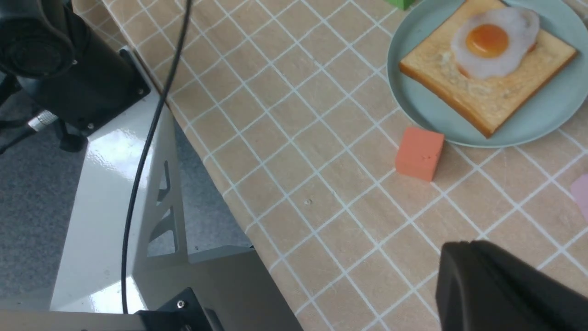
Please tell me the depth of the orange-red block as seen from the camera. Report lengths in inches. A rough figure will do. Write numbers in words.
fifteen inches
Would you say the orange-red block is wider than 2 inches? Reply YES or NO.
NO
